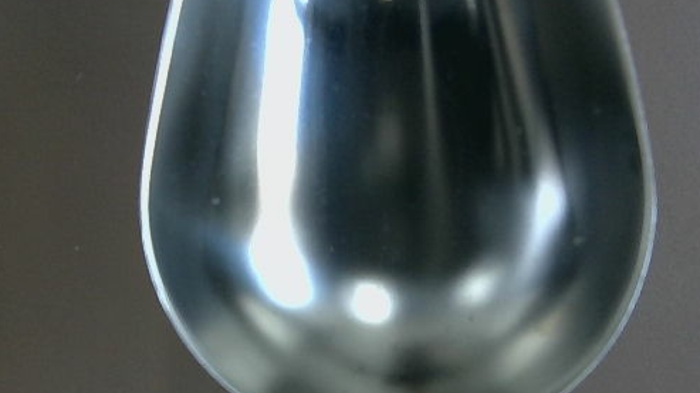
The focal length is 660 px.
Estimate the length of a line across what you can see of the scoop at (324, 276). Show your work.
Actual span ~ 12.0 cm
Edges: (152, 276), (642, 276)
Apparent span = 642 - 152 = 490 px
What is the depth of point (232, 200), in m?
0.146
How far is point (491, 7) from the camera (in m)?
0.150
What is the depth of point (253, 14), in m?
0.150
